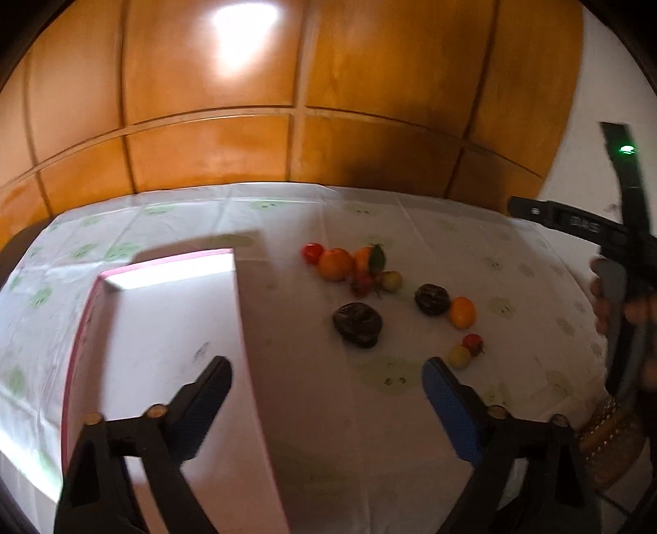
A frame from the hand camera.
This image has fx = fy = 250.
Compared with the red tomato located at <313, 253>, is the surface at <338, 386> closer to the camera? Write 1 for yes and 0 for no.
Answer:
1
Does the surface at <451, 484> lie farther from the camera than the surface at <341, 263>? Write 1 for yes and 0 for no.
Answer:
0
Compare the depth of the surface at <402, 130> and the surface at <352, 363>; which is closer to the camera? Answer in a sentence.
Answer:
Between the surface at <402, 130> and the surface at <352, 363>, the one that comes first in depth is the surface at <352, 363>.
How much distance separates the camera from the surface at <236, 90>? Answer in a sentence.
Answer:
Measured from the camera, the surface at <236, 90> is 335 mm away.
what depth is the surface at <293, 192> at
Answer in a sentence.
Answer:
In camera coordinates, the surface at <293, 192> has a depth of 421 mm.
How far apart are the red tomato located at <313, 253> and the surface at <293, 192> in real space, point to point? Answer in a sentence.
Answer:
In the real scene, the red tomato located at <313, 253> and the surface at <293, 192> are separated by 184 mm, point to point.
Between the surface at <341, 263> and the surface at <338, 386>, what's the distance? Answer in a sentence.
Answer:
The straight-line distance between the surface at <341, 263> and the surface at <338, 386> is 133 mm.
